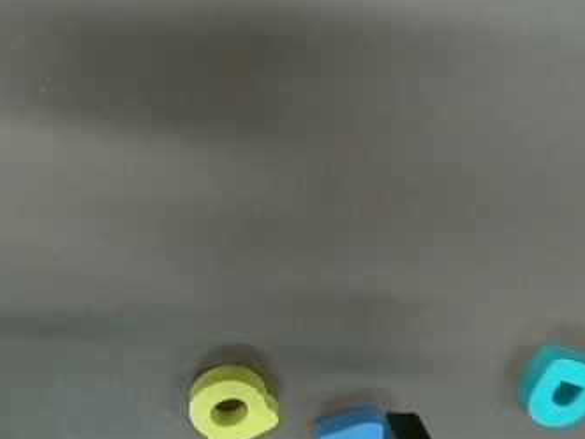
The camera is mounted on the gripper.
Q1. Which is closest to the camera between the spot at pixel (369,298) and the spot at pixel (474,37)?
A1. The spot at pixel (474,37).

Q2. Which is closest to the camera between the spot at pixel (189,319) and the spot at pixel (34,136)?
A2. The spot at pixel (34,136).

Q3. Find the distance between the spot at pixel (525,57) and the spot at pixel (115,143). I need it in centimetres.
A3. 11.1 cm.

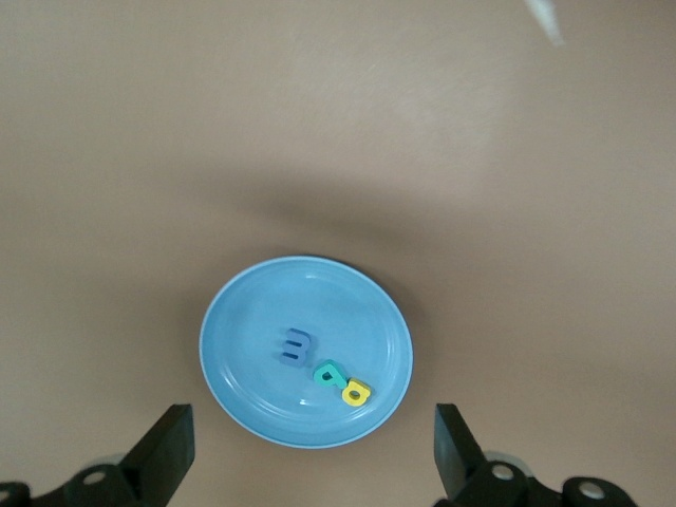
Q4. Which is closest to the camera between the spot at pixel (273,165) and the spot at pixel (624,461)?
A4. The spot at pixel (273,165).

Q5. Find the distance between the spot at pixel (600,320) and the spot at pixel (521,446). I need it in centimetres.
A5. 15.3 cm.

